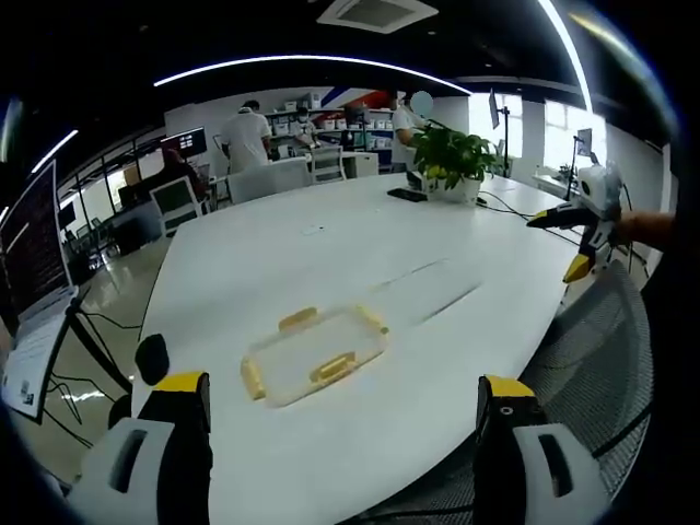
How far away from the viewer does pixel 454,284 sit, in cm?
About 40 centimetres from the camera.

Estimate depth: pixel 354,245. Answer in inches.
I'd say 22 inches.

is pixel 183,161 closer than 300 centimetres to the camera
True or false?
true

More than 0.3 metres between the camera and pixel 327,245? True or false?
true

